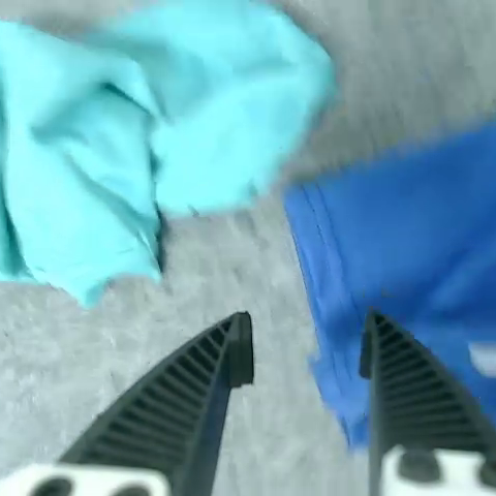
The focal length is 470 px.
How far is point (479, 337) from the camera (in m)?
0.22
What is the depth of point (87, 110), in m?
0.21
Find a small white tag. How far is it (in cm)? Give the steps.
Pixel: (494, 361)
Endpoints: (493, 343), (493, 377)
Apparent span = 377 - 343 = 34 px
Real span: about 1.6 cm
Depth = focal length * real span / apparent span = 470 * 1.6 / 34 = 22.1 cm
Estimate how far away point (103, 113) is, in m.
0.21
